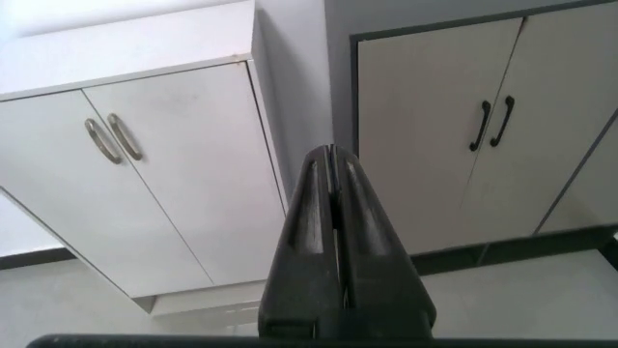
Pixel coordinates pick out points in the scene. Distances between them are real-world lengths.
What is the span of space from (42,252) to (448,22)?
5.012ft

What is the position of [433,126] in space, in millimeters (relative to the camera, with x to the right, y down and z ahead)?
(288, -109, 730)

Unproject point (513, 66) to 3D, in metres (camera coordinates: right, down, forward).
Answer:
(0.418, -0.218, 0.641)

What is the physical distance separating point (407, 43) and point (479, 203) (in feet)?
2.21

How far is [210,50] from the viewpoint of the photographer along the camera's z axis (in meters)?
0.55

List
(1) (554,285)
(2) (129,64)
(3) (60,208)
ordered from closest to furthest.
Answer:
(2) (129,64) < (3) (60,208) < (1) (554,285)

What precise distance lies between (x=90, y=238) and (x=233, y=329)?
50.9 cm

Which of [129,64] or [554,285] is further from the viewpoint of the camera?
[554,285]

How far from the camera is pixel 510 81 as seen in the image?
66.9 cm

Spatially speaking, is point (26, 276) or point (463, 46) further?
point (26, 276)

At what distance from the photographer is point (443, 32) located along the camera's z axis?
562 millimetres

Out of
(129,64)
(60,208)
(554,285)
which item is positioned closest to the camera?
(129,64)

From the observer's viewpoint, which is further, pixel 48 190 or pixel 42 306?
pixel 42 306

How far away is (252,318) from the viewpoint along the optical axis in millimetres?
1037

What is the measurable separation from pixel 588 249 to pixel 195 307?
4.625 ft

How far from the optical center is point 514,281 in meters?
1.08

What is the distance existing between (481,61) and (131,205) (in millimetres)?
862

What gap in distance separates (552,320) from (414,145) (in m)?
0.79

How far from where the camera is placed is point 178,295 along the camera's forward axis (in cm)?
109.6

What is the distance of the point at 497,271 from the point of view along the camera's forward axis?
1.11 metres

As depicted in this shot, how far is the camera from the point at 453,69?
24.51 inches

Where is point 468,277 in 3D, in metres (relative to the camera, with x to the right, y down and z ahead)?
(0.559, 0.364, 1.098)

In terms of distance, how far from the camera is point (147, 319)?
1051mm
